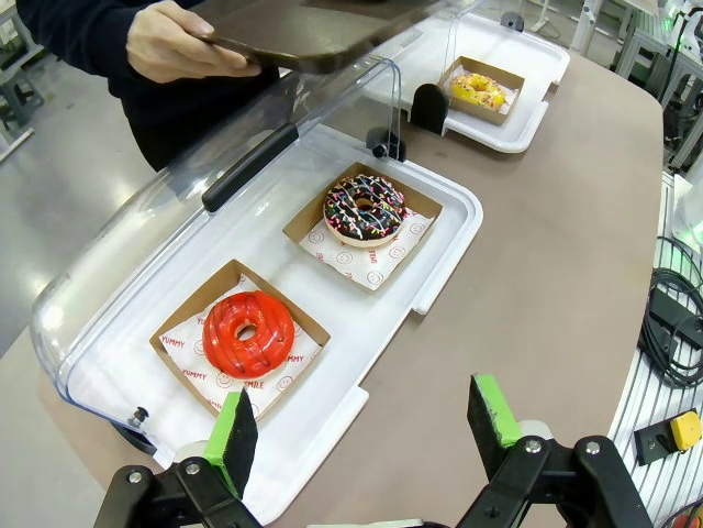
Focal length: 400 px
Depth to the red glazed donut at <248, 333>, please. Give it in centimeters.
38.3 centimeters

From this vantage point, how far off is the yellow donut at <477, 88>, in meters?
0.595 meters

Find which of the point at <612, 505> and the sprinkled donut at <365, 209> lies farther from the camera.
The sprinkled donut at <365, 209>

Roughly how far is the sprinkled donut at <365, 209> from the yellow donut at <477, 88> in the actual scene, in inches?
13.2 inches

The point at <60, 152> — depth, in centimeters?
192.5 centimeters

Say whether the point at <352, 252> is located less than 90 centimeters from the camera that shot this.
Yep

